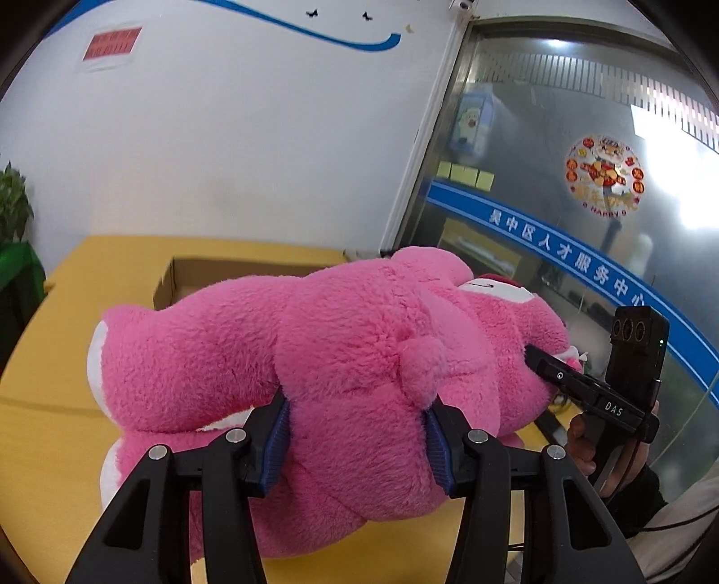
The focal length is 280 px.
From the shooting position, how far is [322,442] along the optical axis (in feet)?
0.34

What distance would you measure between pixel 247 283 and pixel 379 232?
1238 mm

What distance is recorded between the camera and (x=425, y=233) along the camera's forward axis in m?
1.28

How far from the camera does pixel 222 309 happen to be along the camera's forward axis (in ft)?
0.42

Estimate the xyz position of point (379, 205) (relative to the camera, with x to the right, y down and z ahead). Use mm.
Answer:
(109, -486, 1220)

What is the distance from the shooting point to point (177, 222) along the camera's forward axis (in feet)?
2.83

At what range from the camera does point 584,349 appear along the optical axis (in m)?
0.66

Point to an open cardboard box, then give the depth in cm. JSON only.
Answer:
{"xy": [180, 279], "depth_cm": 58.0}

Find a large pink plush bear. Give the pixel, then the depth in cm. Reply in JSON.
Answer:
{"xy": [342, 342], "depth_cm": 11.2}

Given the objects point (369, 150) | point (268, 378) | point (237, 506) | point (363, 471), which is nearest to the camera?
point (237, 506)

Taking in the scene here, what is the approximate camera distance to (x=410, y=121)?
1034 mm

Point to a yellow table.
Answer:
(41, 404)

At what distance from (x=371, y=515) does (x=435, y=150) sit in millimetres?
1398

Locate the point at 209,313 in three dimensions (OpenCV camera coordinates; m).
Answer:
(-0.076, 0.002, 0.128)

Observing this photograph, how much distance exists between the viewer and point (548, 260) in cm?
76.6

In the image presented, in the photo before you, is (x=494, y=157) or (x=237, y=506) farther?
(x=494, y=157)

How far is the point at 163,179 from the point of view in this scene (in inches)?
29.48

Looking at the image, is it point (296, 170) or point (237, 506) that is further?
point (296, 170)

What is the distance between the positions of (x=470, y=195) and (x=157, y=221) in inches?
50.20

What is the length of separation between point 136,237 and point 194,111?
0.50 metres
